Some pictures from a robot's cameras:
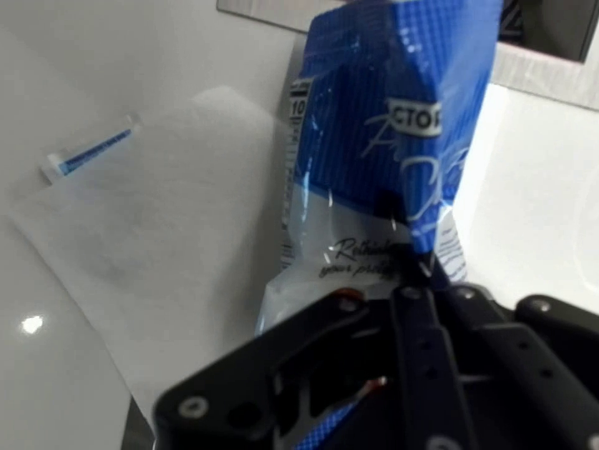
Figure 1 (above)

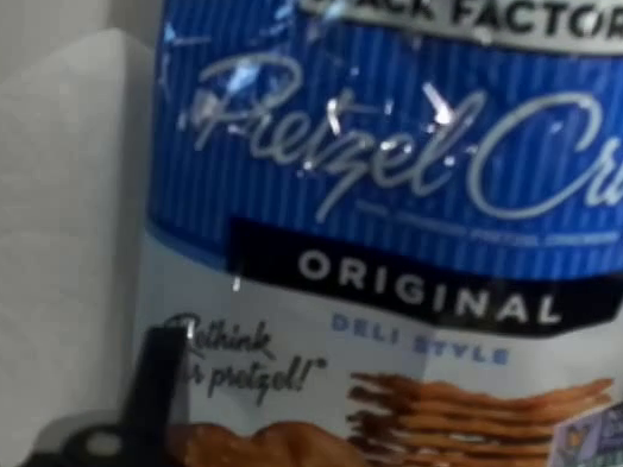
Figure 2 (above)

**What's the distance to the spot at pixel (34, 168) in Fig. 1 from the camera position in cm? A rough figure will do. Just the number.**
22

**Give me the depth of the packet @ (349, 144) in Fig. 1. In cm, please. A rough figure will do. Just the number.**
14

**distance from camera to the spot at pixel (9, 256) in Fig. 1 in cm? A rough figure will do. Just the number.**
23

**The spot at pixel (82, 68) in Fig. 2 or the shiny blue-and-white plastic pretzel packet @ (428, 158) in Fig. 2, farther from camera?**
spot at pixel (82, 68) in Fig. 2

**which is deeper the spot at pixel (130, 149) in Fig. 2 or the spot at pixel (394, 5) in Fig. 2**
spot at pixel (130, 149) in Fig. 2

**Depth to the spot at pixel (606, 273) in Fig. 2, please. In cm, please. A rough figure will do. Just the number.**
14

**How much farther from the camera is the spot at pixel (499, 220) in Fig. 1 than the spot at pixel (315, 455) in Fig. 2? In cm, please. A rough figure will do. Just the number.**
7

